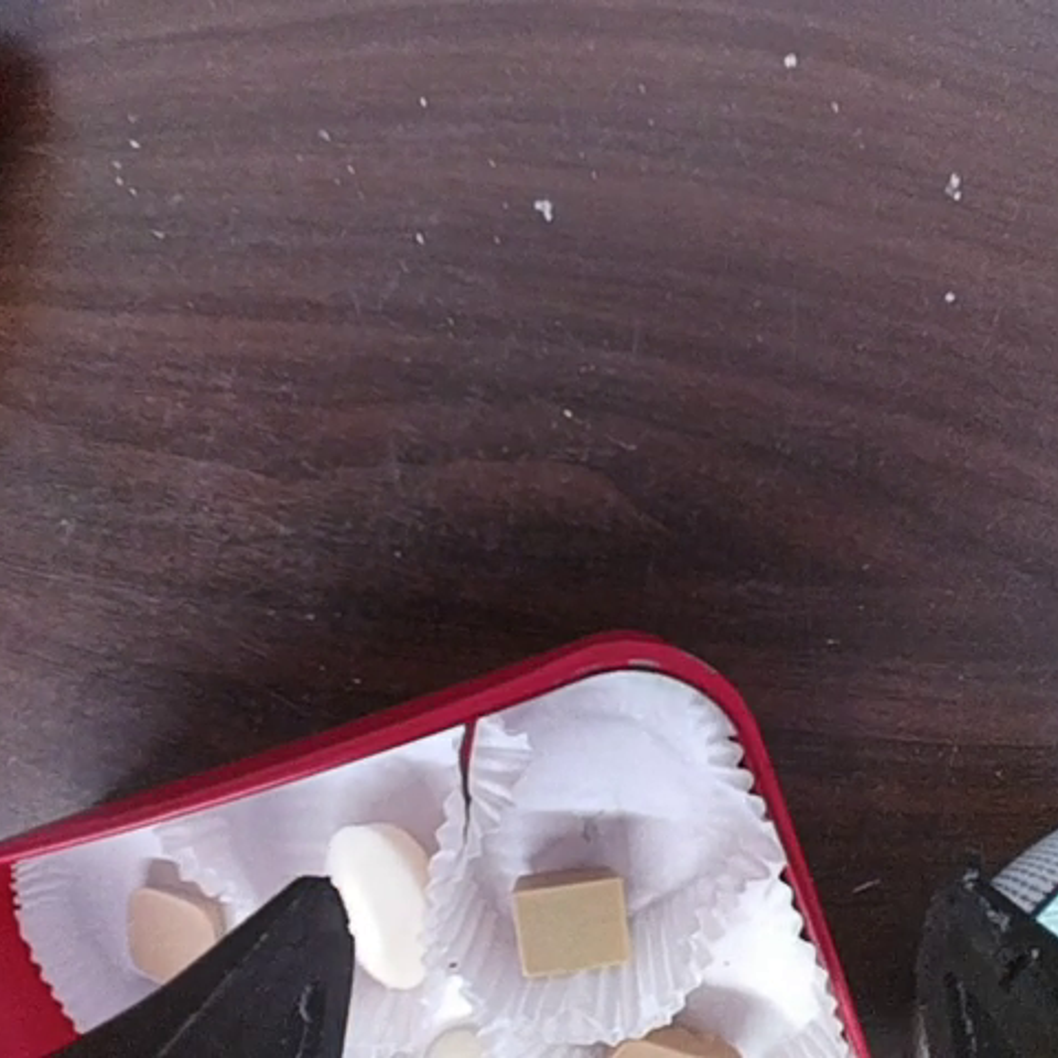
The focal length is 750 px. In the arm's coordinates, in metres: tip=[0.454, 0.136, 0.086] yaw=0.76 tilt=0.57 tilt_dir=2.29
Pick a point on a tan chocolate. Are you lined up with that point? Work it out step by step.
Tan chocolate: pixel (569, 913)
Going straight down, the gripper lands at: (628, 824)
Gap right in the image ≈ -0.012 m
Gap up in the image ≈ -0.017 m
Image right, in the arm's axes = (cos(yaw), sin(yaw)) = (cos(0.76), sin(0.76)) = (0.725, 0.689)
Image up, in the arm's axes = (-sin(yaw), cos(yaw)) = (-0.689, 0.725)
Move = gap right × image right + gap up × image up = -0.012 × (0.725, 0.689) + (-0.017) × (-0.689, 0.725) = (0.003, -0.021) m
Goal = tip + move = (0.454, 0.136) + (0.003, -0.021) = (0.457, 0.115) m
Distance to move = √(0.003² + (-0.021)²) = 0.021 m
Lined up (within 0.02 m)? 0.021 ≥ 0.02, so no
